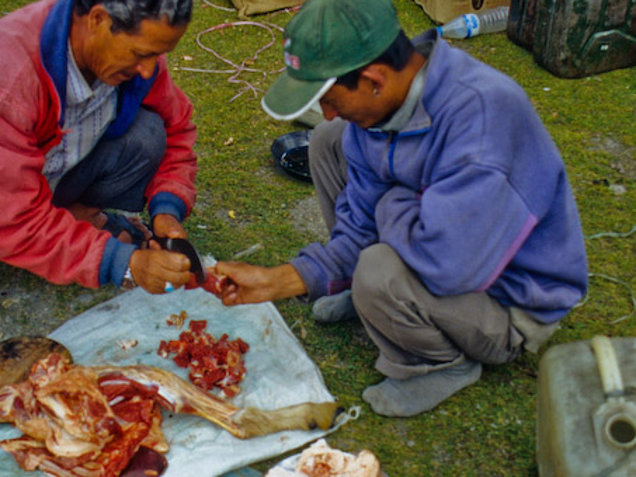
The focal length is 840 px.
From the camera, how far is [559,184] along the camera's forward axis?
2870mm

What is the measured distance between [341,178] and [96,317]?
1204mm

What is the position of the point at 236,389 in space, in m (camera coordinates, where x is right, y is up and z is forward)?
(-0.32, -0.58, 3.23)

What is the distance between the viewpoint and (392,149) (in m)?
2.91

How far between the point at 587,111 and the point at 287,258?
243 cm

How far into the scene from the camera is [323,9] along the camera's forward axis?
261 centimetres

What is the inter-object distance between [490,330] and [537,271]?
268mm

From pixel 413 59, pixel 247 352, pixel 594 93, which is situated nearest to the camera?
pixel 413 59

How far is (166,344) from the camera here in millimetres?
3391

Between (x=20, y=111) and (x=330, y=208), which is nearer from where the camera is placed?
(x=20, y=111)

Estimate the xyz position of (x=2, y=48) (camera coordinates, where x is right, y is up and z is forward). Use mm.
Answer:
(-1129, 680, 2891)

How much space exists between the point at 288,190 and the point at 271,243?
50 centimetres

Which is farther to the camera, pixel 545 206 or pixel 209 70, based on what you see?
pixel 209 70

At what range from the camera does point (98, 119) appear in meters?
3.35

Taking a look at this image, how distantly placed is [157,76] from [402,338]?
157 cm

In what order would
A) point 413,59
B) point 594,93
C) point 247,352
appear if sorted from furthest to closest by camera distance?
point 594,93 → point 247,352 → point 413,59

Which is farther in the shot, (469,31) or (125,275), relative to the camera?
(469,31)

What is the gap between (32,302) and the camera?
3677 millimetres

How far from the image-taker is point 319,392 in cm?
328

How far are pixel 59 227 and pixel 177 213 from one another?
2.40ft

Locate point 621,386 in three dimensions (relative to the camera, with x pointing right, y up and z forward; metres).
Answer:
(0.87, -0.43, 2.53)

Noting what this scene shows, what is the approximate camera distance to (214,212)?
432 cm

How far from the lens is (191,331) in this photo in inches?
137
